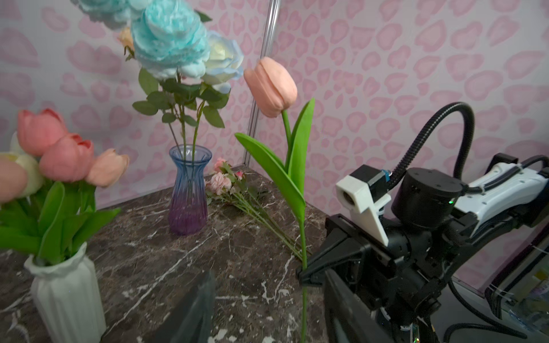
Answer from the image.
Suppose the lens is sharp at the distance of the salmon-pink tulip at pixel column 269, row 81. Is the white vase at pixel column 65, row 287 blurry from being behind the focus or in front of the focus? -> behind the focus
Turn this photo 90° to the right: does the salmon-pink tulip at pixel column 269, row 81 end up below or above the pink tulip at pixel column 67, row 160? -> below
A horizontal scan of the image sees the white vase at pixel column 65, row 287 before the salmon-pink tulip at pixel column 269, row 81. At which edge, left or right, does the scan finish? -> right
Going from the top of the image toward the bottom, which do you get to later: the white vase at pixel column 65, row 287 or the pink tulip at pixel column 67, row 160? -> the white vase
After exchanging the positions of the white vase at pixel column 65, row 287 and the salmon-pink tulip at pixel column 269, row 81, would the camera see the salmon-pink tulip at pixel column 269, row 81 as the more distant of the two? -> yes
